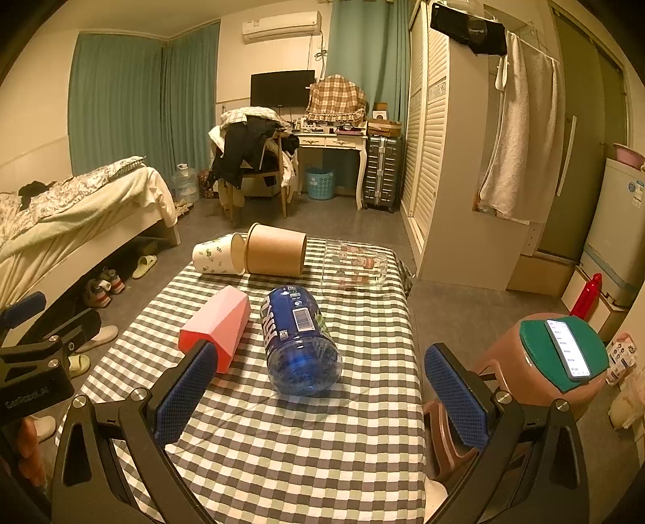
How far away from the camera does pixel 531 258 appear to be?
1.108 metres

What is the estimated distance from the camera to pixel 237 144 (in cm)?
140.7

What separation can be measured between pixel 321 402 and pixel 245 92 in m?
3.147

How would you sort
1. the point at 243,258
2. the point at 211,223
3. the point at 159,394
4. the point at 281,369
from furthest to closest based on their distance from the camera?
the point at 211,223 > the point at 243,258 > the point at 281,369 > the point at 159,394

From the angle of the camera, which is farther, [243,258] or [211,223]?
[211,223]

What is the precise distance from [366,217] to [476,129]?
1.368m

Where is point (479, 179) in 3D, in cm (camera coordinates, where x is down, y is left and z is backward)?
(-44.1, -75.5, -96.5)

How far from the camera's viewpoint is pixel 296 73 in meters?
2.015

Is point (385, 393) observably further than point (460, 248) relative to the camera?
No

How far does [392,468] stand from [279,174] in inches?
76.88

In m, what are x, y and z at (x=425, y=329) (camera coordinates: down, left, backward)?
(0.258, -0.455, -1.015)

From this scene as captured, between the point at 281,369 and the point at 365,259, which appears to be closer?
the point at 281,369

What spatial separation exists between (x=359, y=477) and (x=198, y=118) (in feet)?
11.963

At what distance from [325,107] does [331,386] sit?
8.359 ft

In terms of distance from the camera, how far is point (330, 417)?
20.7cm

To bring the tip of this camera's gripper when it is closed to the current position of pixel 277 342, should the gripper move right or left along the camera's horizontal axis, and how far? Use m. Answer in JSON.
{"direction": "left", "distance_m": 0.042}

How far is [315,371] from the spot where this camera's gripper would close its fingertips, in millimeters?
102

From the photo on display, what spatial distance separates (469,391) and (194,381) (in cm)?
10.1

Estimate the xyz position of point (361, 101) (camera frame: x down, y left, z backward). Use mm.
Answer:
(-1703, -398, -2066)

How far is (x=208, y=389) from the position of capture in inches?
8.83

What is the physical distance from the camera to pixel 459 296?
1.222 metres

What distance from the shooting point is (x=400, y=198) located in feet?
7.740

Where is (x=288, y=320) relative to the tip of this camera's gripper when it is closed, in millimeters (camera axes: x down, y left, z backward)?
(11, 34, -106)

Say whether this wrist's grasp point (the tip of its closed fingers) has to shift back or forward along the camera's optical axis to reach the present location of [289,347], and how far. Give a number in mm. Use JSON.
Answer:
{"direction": "forward", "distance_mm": 79}

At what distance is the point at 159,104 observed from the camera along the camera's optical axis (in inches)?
92.29

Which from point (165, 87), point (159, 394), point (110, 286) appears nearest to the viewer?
point (159, 394)

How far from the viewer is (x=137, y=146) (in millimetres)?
2281
